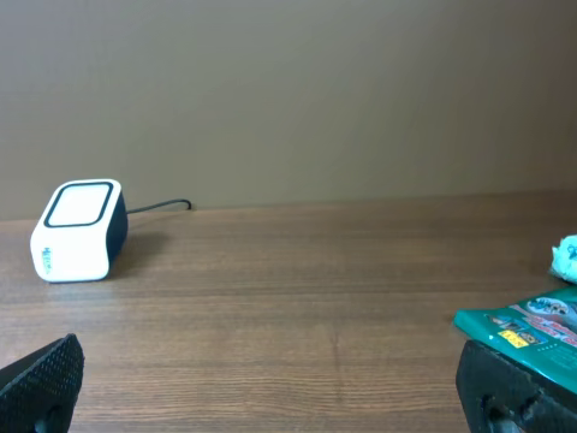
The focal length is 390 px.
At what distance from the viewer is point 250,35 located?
52.8 centimetres

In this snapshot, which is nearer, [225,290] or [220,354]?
[220,354]

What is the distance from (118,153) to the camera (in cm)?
58.9

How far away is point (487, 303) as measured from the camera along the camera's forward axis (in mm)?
404

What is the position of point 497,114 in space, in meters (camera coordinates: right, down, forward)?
(0.313, -0.153, 0.598)

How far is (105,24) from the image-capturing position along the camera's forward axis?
51.0 cm

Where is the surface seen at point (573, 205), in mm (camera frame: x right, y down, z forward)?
(433, -17, 607)

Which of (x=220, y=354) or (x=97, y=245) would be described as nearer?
(x=220, y=354)

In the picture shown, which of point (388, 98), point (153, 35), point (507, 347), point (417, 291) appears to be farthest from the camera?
point (388, 98)

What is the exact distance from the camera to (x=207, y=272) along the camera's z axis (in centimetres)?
46.6

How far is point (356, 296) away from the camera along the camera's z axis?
1.374ft

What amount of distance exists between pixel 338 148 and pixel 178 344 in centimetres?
37.9

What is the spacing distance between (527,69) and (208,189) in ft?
1.653

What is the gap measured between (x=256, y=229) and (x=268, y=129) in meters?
0.152

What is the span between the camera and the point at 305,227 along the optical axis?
562 mm

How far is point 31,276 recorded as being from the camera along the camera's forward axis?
469mm

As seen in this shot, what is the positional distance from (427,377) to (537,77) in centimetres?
48.8

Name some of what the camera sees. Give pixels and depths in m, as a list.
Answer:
- scanner [79, 230]: 0.442 m
